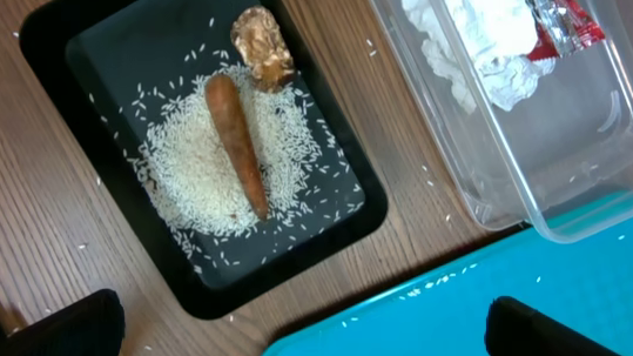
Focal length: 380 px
Input: Let me know the depth of the point at (294, 84).
Output: 325 millimeters
Input: Let me know the depth of the point at (290, 141).
Output: 329 millimeters
Input: Let me know the depth of the point at (126, 48).
Output: 310 millimeters
